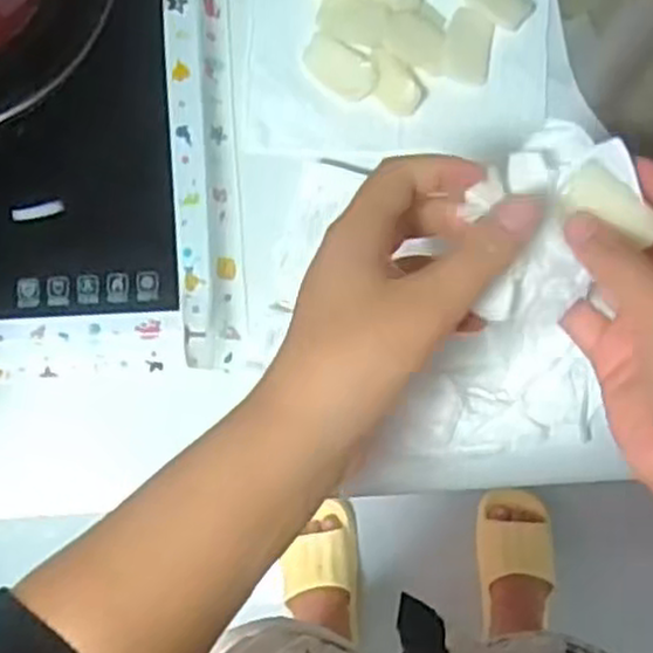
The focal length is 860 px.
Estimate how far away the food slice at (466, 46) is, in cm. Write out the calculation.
Edge pixels: (473, 9), (461, 82)
Physical size ~ 4.3 cm
Apparent size = sqrt((473 - 461)**2 + (82 - 9)**2) = 74 px
Distance = focal length * physical size / apparent size = 860 * 4.3 / 74 = 50.0 cm
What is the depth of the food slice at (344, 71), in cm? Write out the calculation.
Edge pixels: (306, 47), (374, 89)
Physical size ~ 4.5 cm
Apparent size = sqrt((374 - 306)**2 + (89 - 47)**2) = 80 px
Distance = focal length * physical size / apparent size = 860 * 4.5 / 80 = 48.4 cm
